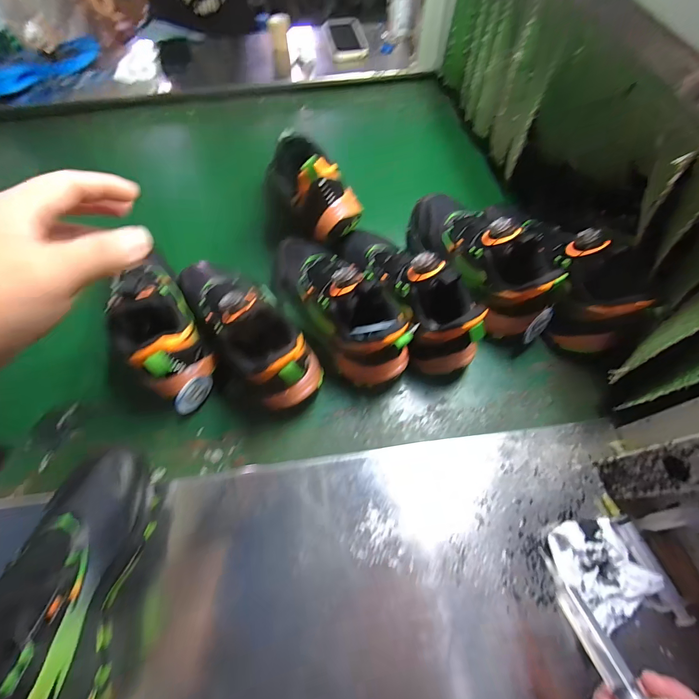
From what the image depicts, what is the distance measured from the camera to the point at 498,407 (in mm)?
449

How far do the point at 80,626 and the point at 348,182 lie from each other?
0.766m

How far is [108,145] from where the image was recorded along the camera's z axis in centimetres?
83.7

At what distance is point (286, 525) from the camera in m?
0.359

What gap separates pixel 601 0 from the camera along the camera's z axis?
0.350m

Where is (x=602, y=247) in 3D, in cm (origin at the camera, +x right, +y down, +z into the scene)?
(29.0, -11.7, 39.4)

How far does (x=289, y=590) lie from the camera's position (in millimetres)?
333

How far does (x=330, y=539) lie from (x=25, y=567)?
0.830 feet

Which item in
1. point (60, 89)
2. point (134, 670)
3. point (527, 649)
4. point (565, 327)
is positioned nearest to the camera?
point (527, 649)

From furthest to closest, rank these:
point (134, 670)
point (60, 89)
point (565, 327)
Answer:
point (60, 89) > point (565, 327) > point (134, 670)

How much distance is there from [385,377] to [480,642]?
0.268 meters

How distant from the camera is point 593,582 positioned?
33.1cm

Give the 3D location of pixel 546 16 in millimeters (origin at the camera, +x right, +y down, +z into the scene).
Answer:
(249, -420, 434)

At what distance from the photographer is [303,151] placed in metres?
0.465

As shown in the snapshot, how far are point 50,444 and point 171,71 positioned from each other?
1036mm

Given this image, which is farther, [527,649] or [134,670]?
[134,670]

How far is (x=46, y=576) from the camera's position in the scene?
10.77 inches

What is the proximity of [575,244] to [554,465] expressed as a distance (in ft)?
0.858

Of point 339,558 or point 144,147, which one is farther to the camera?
point 144,147

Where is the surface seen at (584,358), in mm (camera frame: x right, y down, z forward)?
(301, 12, 441)

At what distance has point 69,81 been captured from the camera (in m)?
0.770

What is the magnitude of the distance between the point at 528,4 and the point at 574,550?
2.212ft

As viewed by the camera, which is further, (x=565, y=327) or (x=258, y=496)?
(x=565, y=327)
